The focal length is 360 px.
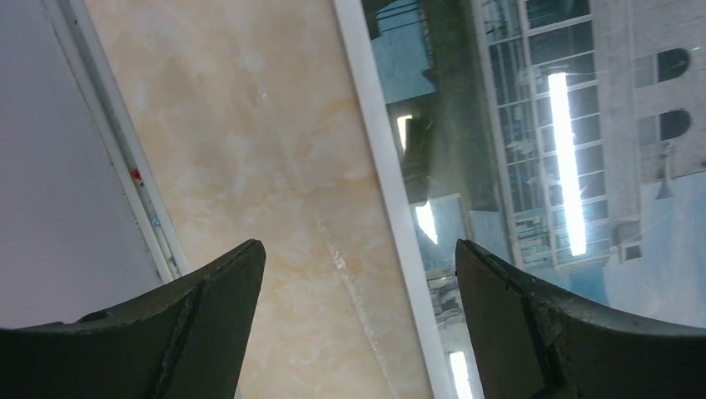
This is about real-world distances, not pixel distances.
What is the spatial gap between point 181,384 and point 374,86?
18.0cm

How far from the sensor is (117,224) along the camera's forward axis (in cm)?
26.7

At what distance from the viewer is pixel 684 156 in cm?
21.8

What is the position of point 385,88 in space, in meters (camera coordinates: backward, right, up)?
(-0.214, 0.016, 0.066)

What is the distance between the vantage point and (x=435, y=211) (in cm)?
23.4

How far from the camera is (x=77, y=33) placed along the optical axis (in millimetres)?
220

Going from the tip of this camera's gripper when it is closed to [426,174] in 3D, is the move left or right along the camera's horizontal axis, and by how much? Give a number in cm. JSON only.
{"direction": "right", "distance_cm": 4.3}

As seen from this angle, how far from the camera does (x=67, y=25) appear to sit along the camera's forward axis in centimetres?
21.8

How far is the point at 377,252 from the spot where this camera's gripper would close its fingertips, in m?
0.099

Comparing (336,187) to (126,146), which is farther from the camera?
(126,146)

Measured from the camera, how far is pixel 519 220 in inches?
9.17

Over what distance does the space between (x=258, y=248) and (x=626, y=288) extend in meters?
0.247

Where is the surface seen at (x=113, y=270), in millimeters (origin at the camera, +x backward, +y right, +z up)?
(-256, -177, -51)

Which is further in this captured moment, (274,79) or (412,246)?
(412,246)

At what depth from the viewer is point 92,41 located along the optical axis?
0.217m

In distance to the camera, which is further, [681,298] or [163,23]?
[681,298]

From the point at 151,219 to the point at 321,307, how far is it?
0.157m

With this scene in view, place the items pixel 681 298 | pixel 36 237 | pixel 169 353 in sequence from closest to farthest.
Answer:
1. pixel 169 353
2. pixel 36 237
3. pixel 681 298

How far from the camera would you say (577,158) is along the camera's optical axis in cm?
22.0

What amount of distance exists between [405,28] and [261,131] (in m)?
0.106

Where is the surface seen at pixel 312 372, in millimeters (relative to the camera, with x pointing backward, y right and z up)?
(-276, -36, -134)

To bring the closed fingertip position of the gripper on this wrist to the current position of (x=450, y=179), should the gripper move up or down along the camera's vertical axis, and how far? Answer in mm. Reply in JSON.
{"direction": "up", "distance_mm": 32}

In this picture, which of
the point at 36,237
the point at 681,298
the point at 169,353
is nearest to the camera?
the point at 169,353

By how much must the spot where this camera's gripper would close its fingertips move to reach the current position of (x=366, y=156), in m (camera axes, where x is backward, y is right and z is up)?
(-0.080, 0.005, 0.047)

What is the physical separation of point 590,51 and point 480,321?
0.179 meters

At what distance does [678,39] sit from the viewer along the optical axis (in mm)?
201

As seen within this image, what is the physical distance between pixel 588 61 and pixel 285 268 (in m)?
0.229
